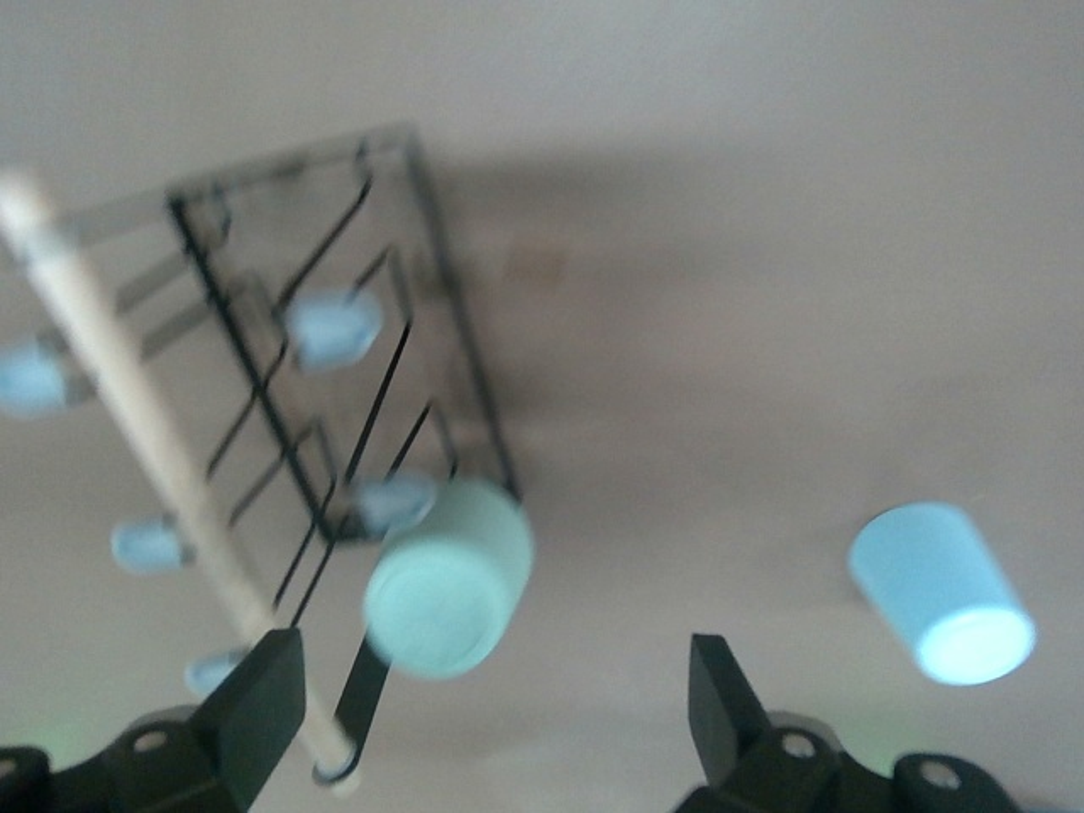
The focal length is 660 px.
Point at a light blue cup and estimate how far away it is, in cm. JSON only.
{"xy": [939, 593], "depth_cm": 35.0}
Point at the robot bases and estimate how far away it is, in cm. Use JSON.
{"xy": [246, 720], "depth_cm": 12.1}
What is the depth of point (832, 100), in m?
0.30
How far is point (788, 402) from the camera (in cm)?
37.0
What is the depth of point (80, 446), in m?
0.41
